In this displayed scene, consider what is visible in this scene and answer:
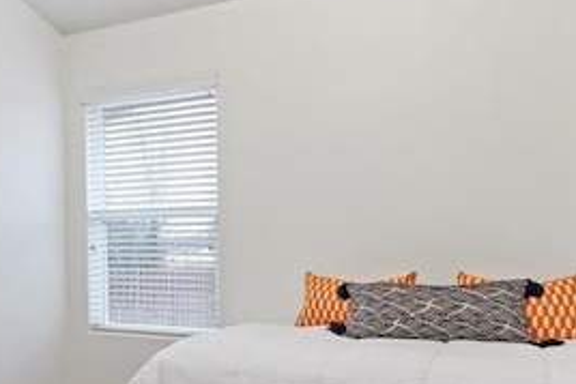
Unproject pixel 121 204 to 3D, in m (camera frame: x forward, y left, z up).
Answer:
(3.84, 0.98, -0.07)

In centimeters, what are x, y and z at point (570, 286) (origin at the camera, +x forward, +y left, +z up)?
(300, -110, -40)

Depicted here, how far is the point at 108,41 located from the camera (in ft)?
12.7

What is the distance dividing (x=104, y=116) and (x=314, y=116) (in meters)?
1.28

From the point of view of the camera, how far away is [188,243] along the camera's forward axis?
3.70 metres

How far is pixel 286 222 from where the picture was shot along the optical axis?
11.5 ft

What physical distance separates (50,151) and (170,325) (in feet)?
4.06

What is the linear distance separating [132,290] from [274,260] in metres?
0.90

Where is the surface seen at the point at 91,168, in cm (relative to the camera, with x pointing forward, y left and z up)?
(389, 118, 15)

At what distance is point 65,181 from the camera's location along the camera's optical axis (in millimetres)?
3895

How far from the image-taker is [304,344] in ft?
8.62

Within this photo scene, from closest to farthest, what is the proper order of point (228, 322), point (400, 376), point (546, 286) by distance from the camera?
point (400, 376) < point (546, 286) < point (228, 322)

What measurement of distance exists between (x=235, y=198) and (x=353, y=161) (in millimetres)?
633

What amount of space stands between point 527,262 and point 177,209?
5.66 ft

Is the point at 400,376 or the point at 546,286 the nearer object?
the point at 400,376

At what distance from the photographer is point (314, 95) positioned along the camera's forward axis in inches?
138

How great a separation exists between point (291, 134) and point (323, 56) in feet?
1.32

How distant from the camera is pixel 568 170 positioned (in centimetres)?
313

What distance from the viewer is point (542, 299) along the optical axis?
2.98 m

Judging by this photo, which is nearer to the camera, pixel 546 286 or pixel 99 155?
pixel 546 286

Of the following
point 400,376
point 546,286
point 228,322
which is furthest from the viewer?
point 228,322

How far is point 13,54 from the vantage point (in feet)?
11.5
